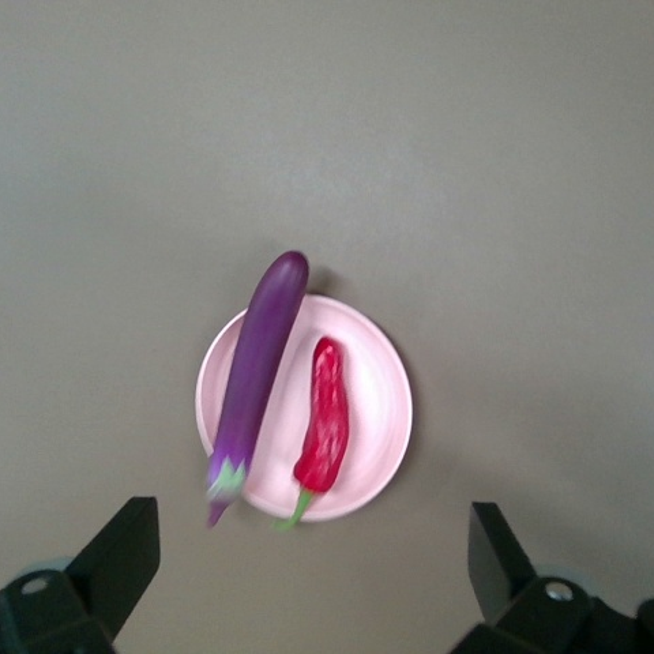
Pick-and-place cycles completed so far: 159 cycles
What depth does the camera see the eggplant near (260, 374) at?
0.428 meters

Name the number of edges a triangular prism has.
A triangular prism has nine edges.

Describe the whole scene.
A pink plate sits on a plain grey-beige surface, with a long purple eggplant and a red chili pepper with a green stem lying on it. The two dark jaws of a gripper show at the bottom corners of the view.

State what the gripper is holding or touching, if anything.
The gripper is open and isn't holding or touching anything.

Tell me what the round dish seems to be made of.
It seems to be made of smooth plastic, though a glazed material is possible.

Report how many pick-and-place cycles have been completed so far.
So far, 159 cycles have been completed.

